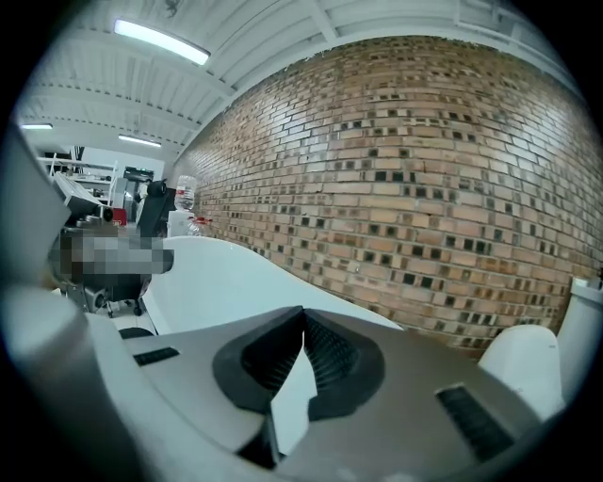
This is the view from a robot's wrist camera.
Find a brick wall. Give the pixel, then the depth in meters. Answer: (424, 188), 0.446 meters
